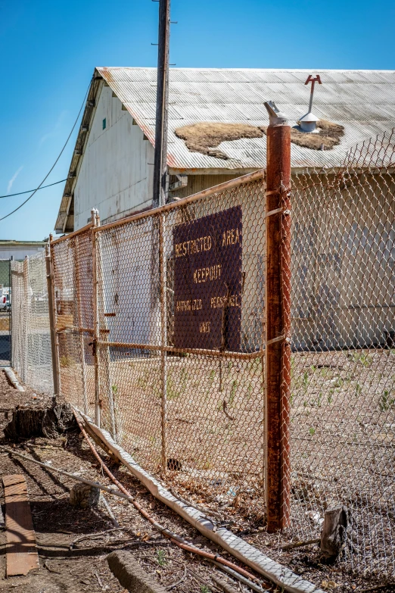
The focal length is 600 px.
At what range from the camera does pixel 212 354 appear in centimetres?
422

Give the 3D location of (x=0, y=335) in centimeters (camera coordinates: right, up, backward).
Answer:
(-741, -148, -2264)

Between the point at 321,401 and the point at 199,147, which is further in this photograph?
the point at 199,147

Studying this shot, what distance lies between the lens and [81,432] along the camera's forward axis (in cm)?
695

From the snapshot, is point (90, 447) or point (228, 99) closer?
point (90, 447)

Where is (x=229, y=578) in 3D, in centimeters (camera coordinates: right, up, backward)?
(18, -154, -330)

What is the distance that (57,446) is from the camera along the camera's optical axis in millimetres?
6562

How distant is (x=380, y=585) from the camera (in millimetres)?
2963

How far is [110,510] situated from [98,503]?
173 millimetres

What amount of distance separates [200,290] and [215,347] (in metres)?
0.46

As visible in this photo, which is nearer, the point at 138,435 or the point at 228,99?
the point at 138,435

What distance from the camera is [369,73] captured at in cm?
2047

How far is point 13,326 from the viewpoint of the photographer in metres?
13.3

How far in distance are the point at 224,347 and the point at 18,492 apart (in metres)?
2.34

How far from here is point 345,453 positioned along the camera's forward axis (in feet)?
17.4

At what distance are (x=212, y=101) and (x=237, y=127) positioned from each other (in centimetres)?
216

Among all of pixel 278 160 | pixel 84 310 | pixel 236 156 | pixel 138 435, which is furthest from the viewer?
pixel 236 156

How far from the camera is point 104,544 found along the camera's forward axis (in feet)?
13.1

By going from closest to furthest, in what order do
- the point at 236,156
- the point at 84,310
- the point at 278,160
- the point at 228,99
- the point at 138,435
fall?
the point at 278,160, the point at 138,435, the point at 84,310, the point at 236,156, the point at 228,99

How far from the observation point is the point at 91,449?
6.17m

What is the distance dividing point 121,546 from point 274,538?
100 cm

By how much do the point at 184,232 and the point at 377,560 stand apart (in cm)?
264

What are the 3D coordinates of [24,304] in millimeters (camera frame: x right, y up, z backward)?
(-3136, -137, -10922)
